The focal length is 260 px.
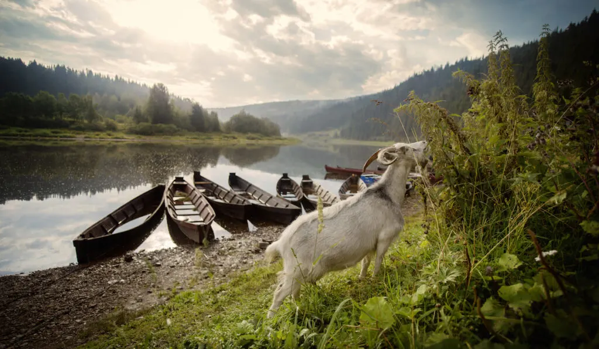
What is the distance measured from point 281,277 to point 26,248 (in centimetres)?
1575

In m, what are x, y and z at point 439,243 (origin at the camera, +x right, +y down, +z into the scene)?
(1.95, 0.97, 3.59)

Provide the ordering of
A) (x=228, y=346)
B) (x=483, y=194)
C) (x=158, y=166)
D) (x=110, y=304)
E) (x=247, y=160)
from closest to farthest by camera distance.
(x=228, y=346) → (x=483, y=194) → (x=110, y=304) → (x=158, y=166) → (x=247, y=160)

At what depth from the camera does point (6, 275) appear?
9648 millimetres

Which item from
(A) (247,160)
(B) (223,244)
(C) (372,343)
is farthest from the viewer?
(A) (247,160)

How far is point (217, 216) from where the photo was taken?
57.7 feet

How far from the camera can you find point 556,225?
280cm

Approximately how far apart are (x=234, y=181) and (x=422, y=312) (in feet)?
77.5

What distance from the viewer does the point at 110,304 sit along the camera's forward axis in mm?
7734

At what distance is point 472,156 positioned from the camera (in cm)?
354

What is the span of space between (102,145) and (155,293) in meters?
71.4

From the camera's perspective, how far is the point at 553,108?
338cm

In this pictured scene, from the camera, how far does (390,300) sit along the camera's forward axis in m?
2.67

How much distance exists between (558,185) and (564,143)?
706 mm

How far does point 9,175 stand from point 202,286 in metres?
31.8

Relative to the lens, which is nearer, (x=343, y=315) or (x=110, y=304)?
(x=343, y=315)

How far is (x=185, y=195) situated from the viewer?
2039 cm

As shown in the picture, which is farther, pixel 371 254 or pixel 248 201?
pixel 248 201

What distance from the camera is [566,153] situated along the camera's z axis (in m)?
2.68

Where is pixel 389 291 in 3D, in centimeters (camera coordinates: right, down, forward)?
(112, 146, 321)

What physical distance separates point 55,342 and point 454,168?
9.32m

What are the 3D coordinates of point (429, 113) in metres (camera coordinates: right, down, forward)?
(1.82, -0.86, 3.61)

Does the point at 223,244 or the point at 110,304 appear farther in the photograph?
the point at 223,244
